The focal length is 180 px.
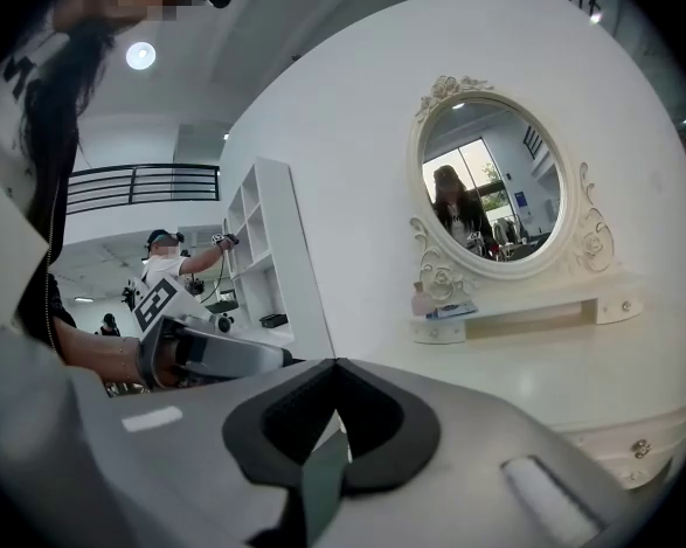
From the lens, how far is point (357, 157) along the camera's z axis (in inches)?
29.79

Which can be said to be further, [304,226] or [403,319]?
[304,226]

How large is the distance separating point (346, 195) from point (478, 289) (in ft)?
2.297

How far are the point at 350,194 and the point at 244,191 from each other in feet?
2.808

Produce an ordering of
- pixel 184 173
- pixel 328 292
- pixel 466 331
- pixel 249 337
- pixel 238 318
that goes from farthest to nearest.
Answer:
1. pixel 184 173
2. pixel 238 318
3. pixel 249 337
4. pixel 328 292
5. pixel 466 331

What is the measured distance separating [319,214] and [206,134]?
14.341 ft

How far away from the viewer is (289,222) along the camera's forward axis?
1.050 metres

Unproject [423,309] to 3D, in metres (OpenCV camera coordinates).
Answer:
(0.252, 0.110, 0.525)

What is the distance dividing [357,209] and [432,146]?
42.2cm

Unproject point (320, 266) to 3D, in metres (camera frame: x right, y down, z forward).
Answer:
(-0.134, -0.042, 1.061)

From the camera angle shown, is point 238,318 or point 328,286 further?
point 238,318

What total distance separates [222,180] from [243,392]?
12.415 feet

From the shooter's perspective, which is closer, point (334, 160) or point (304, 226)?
point (334, 160)

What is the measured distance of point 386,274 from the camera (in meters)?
0.770

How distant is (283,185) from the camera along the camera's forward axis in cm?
106.2

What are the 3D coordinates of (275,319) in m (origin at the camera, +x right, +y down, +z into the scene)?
(-0.534, 0.363, 1.323)

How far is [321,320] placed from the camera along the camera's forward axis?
3.561ft

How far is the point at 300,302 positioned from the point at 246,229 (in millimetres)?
757

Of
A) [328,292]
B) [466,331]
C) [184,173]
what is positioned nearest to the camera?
[466,331]

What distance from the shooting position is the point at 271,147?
127.4cm

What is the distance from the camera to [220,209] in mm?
2721

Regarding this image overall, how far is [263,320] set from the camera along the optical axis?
4.539ft

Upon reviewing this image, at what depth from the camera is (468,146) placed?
1.507 ft
